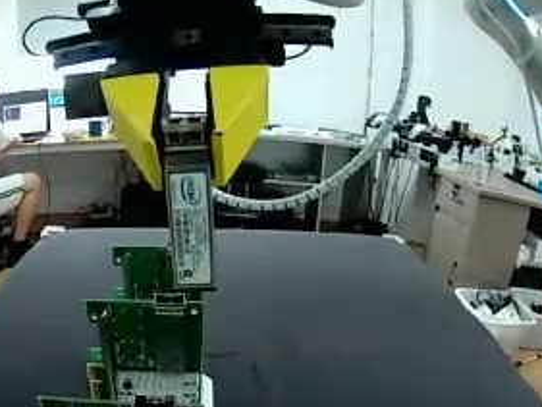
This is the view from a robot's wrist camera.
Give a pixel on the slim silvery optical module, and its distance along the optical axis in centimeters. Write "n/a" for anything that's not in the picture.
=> (191,222), 12 centimetres
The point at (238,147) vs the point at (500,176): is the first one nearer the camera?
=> Yes.
